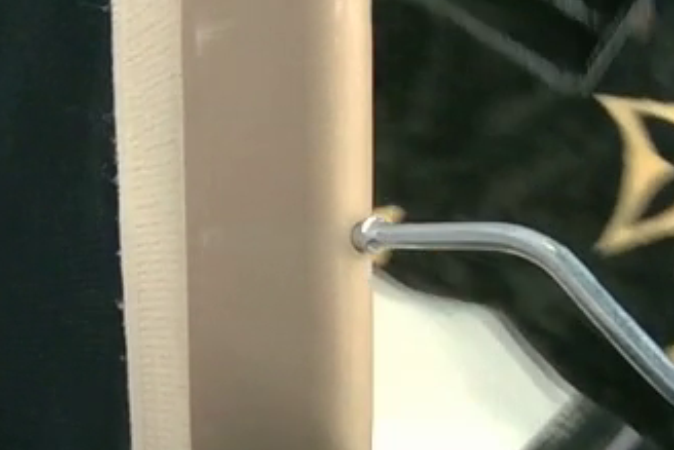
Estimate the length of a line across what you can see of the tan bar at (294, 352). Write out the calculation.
Physical size ≈ 2.3 cm
Edge pixels: (189, 354), (368, 352)
Size in the image = √((368 - 189)² + (354 - 352)²) = 179 px
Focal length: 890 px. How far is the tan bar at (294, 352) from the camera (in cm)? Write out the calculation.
Depth = focal length · physical size / size in the image = 890 · 2.3 / 179 = 11.4 cm
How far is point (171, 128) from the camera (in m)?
0.120
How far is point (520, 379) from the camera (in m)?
0.684
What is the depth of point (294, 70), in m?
0.109
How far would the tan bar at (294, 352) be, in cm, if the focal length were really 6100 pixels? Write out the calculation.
Depth = focal length · physical size / size in the image = 6100 · 2.3 / 179 = 78.4 cm
